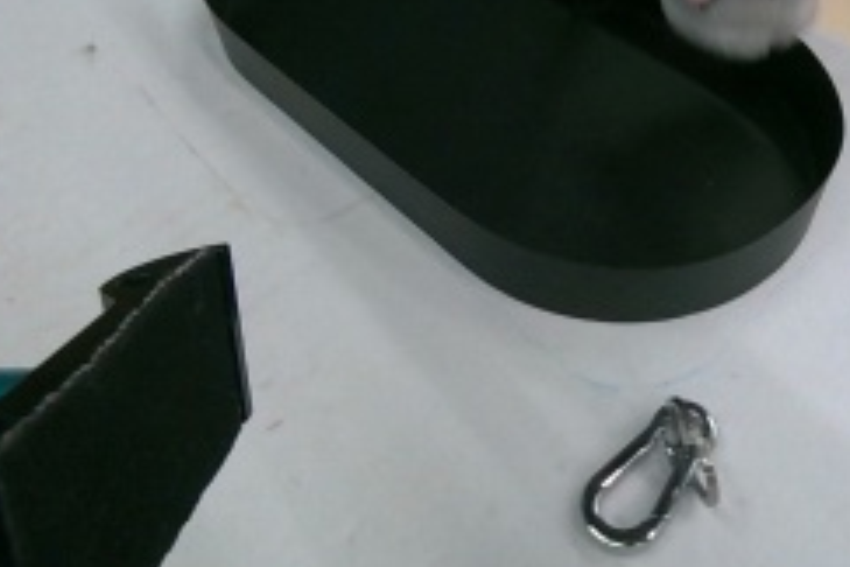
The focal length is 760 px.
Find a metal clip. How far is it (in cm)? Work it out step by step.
Location: (683, 425)
Edges: (604, 540), (715, 428)
Span in the image = sqrt((715 - 604)**2 + (540 - 428)**2) = 158 px
Physical span ~ 4.4 cm
Depth = focal length * physical span / span in the image = 760 * 4.4 / 158 = 21.2 cm
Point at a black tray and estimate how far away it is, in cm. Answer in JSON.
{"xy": [606, 162], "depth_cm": 28.7}
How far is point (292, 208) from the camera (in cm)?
27.7
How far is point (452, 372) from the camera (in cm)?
23.1
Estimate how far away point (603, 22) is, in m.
0.338
